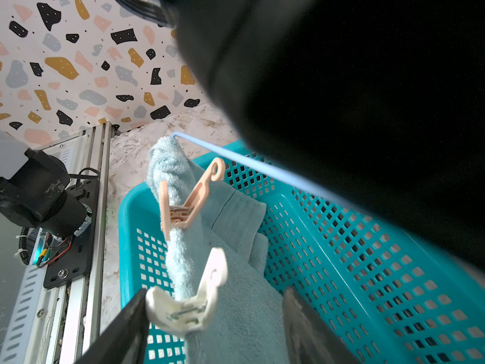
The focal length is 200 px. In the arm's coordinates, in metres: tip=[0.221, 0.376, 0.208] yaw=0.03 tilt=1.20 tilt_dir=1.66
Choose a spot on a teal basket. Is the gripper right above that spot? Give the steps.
Teal basket: pixel (403, 306)
Spot straight below the gripper: (218, 297)
Gap right in the image ≈ 0.154 m
Gap up in the image ≈ 0.021 m (as if seen from straight overhead; perspective puts the point's pixel below the landing spot)
Image right, in the arm's axes = (cos(yaw), sin(yaw)) = (cos(0.03), sin(0.03)) = (1.000, 0.030)
Image up, in the arm's axes = (-sin(yaw), cos(yaw)) = (-0.030, 1.000)
Move = gap right × image right + gap up × image up = 0.154 × (1.000, 0.030) + 0.021 × (-0.030, 1.000) = (0.153, 0.026) m
Goal = tip + move = (0.221, 0.376) + (0.153, 0.026) = (0.374, 0.402) m
Distance to move = √(0.153² + 0.026²) = 0.155 m
Lined up (within 0.02 m)? 0.155 ≥ 0.02, so no
